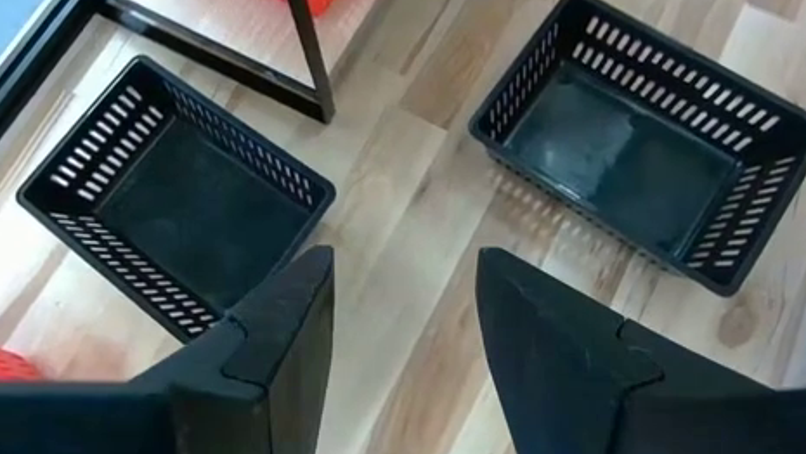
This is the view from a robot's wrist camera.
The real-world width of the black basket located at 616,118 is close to 11.2cm.
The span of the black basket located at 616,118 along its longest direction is 15.8cm.
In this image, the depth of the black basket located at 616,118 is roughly 36.4cm.
